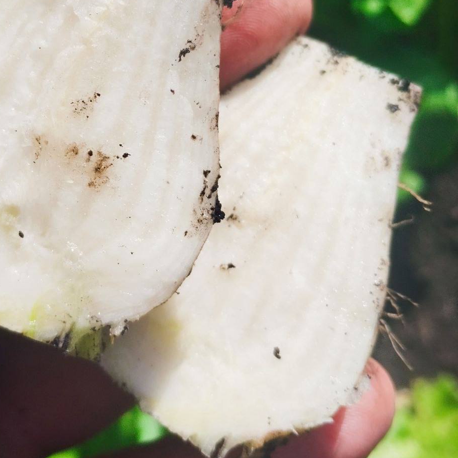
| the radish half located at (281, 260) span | 3.0in |
